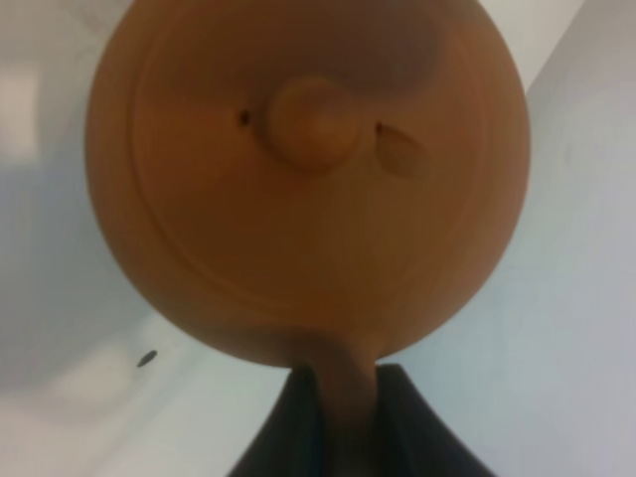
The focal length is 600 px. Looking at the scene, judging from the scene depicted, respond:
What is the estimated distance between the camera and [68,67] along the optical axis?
0.168m

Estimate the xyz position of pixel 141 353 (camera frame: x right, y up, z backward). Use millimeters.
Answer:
(-73, -46, -249)

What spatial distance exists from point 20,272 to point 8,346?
28 millimetres

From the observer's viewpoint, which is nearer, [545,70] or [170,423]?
[170,423]

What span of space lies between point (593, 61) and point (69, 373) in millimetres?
403

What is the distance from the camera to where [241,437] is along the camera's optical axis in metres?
0.354

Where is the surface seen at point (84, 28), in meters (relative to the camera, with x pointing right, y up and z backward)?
(-0.064, 0.058, -0.166)

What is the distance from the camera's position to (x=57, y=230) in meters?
0.191

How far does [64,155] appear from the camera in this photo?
0.180 metres

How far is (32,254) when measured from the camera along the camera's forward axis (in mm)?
188

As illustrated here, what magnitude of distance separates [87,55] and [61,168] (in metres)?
0.034

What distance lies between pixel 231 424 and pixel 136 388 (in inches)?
3.63

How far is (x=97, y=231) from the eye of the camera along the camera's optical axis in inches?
7.98

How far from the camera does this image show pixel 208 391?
30.2cm

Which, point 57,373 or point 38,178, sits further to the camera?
point 57,373

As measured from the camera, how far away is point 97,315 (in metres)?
0.221

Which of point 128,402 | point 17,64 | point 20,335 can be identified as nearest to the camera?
point 17,64
